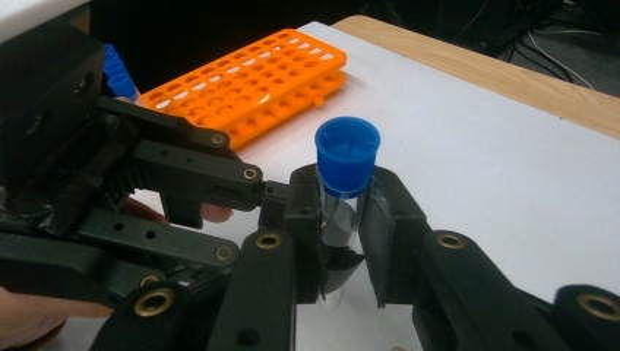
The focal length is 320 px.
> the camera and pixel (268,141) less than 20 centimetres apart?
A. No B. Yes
A
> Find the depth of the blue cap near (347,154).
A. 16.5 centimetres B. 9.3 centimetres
B
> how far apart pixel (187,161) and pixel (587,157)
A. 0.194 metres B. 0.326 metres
B
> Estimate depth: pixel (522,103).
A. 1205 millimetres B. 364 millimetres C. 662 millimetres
B
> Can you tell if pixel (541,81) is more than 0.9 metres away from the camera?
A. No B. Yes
A
